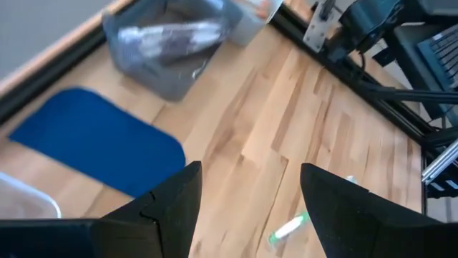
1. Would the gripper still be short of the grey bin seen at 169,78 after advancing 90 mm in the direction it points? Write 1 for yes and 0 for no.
1
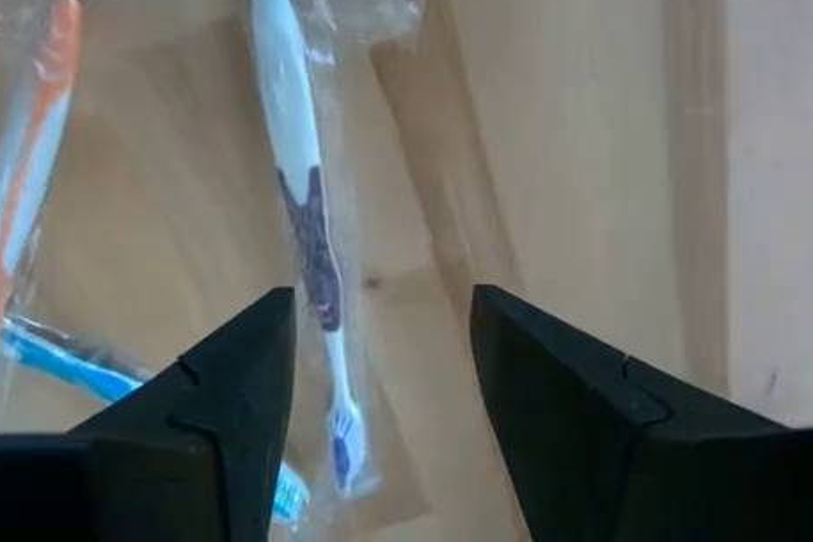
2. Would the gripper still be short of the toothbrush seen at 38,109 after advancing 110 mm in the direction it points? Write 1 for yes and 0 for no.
0
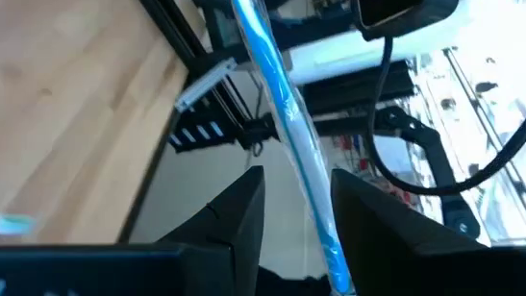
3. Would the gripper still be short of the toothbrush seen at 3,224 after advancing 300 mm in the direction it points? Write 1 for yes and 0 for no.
0
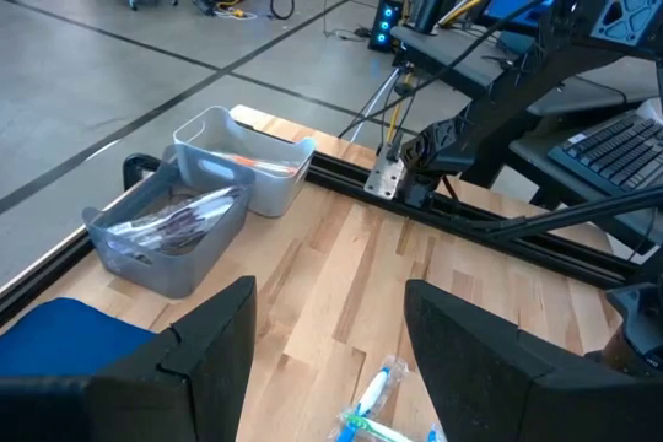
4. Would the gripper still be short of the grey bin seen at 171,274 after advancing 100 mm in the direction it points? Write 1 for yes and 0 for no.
1
